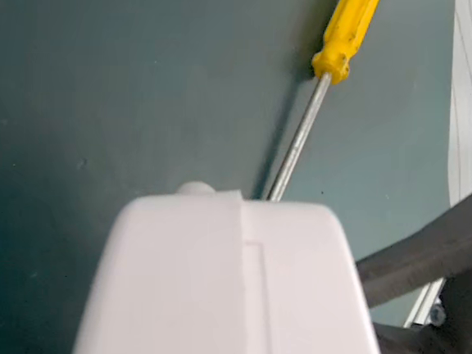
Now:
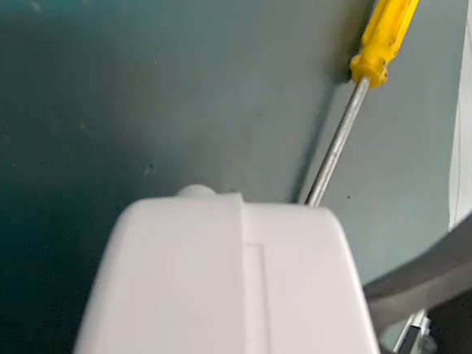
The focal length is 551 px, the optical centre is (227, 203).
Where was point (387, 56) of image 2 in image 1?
[347, 52]
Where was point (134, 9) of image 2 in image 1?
[54, 13]
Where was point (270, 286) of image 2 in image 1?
moved
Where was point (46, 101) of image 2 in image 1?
out of view
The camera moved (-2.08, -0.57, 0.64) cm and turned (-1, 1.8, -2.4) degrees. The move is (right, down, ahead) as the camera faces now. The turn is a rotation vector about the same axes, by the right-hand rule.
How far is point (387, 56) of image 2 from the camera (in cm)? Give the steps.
In image 1: (347, 52)
Lens distortion: small, but non-square pixels can throw off triangulation
Estimated depth ≈ 23.9 cm
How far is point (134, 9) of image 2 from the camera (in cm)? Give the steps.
In image 1: (54, 13)
Lens distortion: small, but non-square pixels can throw off triangulation
Estimated depth ≈ 11.1 cm
